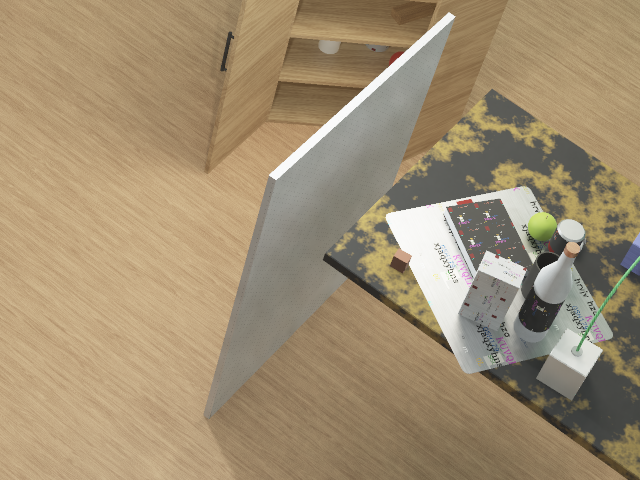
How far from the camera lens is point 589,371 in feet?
11.091

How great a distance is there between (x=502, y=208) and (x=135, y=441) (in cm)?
120.1

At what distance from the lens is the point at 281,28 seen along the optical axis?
180.78 inches

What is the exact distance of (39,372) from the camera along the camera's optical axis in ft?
14.007

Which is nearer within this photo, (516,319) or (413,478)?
(516,319)

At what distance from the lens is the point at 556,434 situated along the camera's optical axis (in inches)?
176.49

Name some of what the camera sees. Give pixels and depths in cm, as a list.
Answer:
- bottle (546,297): 339.1 cm
- block (400,260): 353.8 cm

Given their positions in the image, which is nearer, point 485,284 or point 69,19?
point 485,284

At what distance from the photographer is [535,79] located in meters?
5.338

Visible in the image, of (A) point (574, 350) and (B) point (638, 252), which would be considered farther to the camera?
(B) point (638, 252)

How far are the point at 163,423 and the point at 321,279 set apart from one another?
0.589m

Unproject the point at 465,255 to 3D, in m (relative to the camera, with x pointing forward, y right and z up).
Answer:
(3.618, 0.331, -0.035)

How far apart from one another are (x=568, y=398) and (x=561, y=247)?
1.167 ft

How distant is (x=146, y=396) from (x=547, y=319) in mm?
1301

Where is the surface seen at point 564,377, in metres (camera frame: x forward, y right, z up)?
(3.407, 0.523, -0.294)

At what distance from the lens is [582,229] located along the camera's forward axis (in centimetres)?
358.7

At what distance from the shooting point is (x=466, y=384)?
4.525 metres

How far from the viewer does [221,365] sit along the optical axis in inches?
160.81
